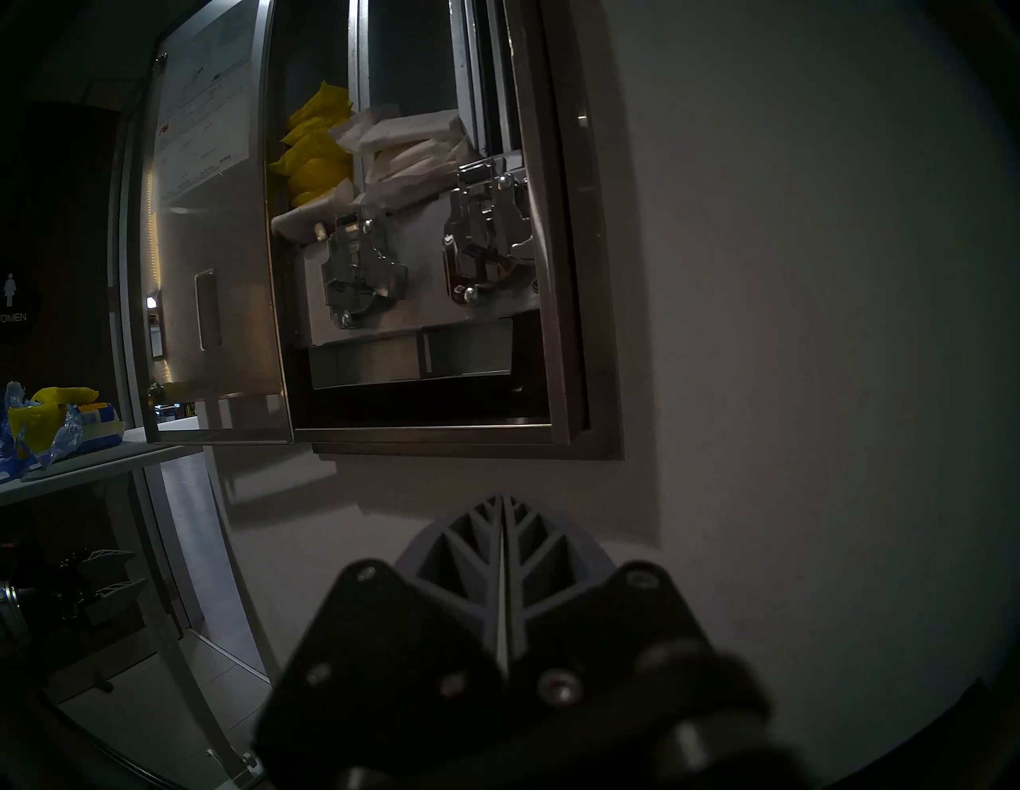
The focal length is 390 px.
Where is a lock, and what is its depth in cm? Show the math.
Position in the image: (487, 234)
Edges: (480, 161), (491, 290)
Span in pixels = √((491 - 480)² + (290 - 161)²) = 129 px
Physical span ≈ 9.5 cm
Depth = focal length × physical span / span in pixels = 390 × 9.5 / 129 = 28.7 cm
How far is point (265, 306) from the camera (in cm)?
38.8
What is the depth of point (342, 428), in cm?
34.3
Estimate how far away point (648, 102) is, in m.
0.253
